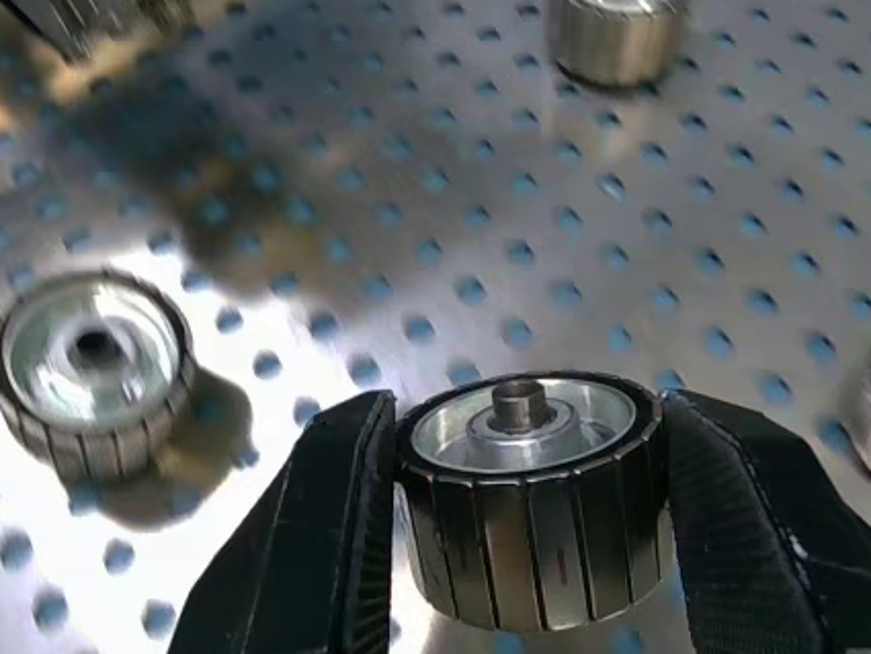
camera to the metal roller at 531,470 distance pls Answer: ~8.9 centimeters
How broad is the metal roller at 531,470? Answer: ~3.0 centimeters
